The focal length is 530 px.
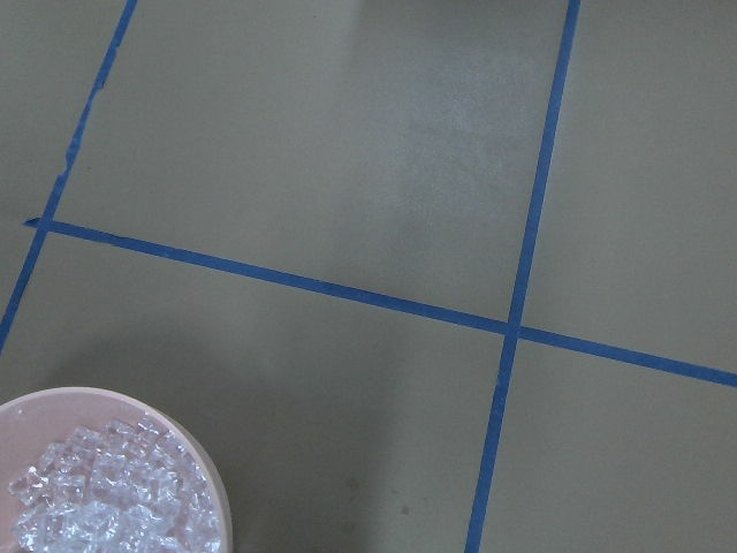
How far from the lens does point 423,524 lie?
1.283ft

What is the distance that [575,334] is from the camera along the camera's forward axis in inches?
16.42

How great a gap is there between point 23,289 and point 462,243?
0.368 metres

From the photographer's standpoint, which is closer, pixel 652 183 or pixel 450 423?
pixel 450 423

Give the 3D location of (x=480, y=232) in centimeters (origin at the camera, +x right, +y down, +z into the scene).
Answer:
(9.1, -3.5, 43.9)

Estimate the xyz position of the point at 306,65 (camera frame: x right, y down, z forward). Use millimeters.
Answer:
(-57, -189, 480)

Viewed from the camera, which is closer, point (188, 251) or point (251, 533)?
point (251, 533)

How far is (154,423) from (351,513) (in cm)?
15.7

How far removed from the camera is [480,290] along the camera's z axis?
16.84 inches

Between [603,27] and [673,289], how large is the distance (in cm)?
24.3

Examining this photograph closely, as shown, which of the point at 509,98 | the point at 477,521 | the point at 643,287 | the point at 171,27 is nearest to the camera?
the point at 477,521

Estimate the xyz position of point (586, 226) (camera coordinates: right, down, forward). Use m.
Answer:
(0.178, -0.040, 0.436)

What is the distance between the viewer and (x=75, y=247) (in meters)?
0.450

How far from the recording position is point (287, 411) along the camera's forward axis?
41.3cm

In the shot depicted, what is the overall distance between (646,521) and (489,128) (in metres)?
0.329

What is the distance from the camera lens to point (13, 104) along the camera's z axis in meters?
0.484

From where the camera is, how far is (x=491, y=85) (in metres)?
0.468

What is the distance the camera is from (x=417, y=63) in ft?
1.562

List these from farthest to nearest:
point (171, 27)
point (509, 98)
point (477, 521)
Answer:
point (171, 27) > point (509, 98) > point (477, 521)

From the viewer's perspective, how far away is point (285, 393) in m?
0.416

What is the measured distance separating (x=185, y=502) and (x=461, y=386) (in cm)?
21.4

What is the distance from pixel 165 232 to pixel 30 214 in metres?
0.122

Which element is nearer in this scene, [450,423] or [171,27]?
[450,423]
